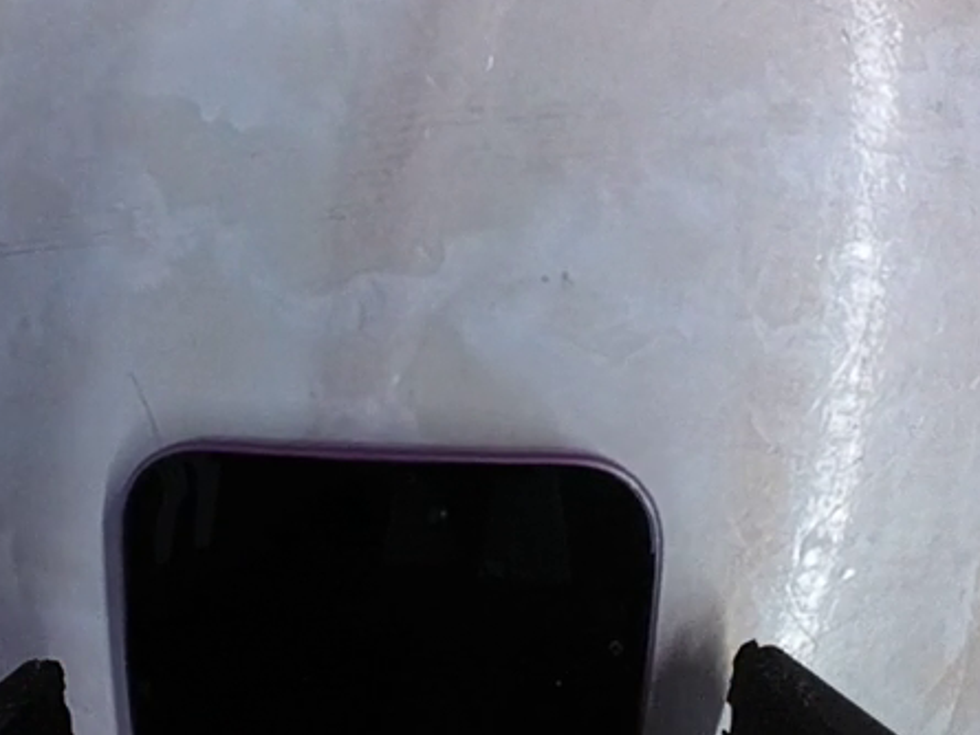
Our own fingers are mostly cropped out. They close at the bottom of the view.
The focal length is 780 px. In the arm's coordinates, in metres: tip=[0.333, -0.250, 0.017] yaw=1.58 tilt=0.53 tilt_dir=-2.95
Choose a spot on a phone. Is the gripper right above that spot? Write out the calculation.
Phone: pixel (395, 641)
Going straight down, the gripper lands at: (403, 691)
Gap right in the image ≈ -0.001 m
Gap up in the image ≈ 0.008 m
Image right, in the arm's axes = (cos(yaw), sin(yaw)) = (cos(1.58), sin(1.58)) = (-0.009, 1.000)
Image up, in the arm's axes = (-sin(yaw), cos(yaw)) = (-1.000, -0.009)
Move = gap right × image right + gap up × image up = -0.001 × (-0.009, 1.000) + 0.008 × (-1.000, -0.009) = (-0.008, -0.001) m
New position = tip + move = (0.333, -0.250) + (-0.008, -0.001) = (0.325, -0.251) m
Distance to move = √((-0.008)² + (-0.001)²) = 0.008 m
Lined up (within 0.02 m)? 0.008 < 0.02, so yes
